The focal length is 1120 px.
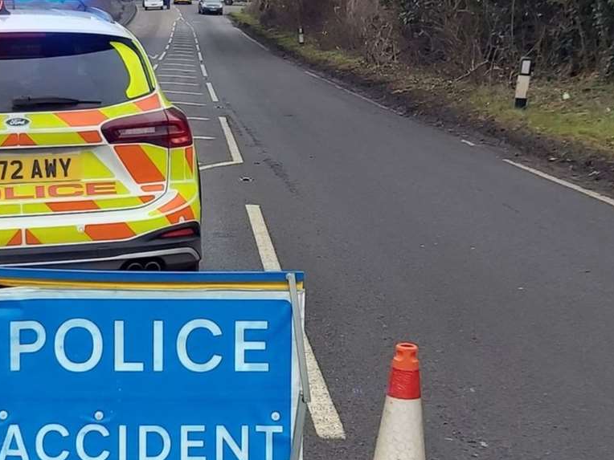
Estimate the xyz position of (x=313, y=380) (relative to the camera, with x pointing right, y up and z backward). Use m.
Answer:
(0.03, -0.75, -5.63)

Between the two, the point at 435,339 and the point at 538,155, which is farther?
the point at 538,155

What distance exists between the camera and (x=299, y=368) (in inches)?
155

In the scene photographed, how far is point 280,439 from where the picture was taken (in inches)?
158

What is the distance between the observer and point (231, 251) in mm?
8469

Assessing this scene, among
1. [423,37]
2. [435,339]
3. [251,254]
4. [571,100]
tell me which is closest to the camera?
[435,339]

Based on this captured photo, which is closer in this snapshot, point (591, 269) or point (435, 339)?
point (435, 339)

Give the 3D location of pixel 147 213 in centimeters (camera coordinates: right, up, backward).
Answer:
(-82, 9, -571)

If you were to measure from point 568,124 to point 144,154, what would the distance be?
40.4ft

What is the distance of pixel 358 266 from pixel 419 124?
37.1 ft

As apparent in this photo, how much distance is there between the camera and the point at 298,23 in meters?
49.6

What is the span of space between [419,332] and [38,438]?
10.2ft

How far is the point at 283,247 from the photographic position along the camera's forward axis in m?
8.74

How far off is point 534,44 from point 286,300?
1993 cm

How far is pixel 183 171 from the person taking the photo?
5894 mm

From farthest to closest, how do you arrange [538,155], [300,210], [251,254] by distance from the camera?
[538,155], [300,210], [251,254]

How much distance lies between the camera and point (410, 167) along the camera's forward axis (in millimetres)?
13619

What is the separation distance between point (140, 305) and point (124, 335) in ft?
0.40

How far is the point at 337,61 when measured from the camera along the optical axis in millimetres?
34634

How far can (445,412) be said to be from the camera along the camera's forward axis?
528 cm

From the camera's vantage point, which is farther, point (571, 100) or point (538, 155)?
point (571, 100)

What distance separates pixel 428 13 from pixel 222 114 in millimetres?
8565

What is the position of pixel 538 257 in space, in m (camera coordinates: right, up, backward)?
(1.74, -0.21, -8.78)
